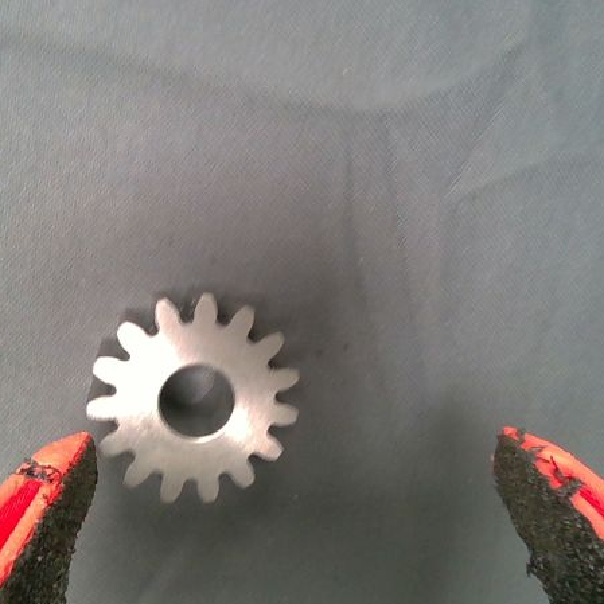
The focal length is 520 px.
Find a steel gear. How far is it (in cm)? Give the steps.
Location: (199, 342)
Endpoints: (156, 308), (225, 472)
Apparent size = √((225 − 156)² + (472 − 308)²) = 178 px
True size ≈ 4.1 cm
Depth = focal length × true size ÷ apparent size = 520 × 4.1 ÷ 178 = 12.0 cm
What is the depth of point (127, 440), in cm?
11.3
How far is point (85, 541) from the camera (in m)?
0.13
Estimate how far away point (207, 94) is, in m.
0.12
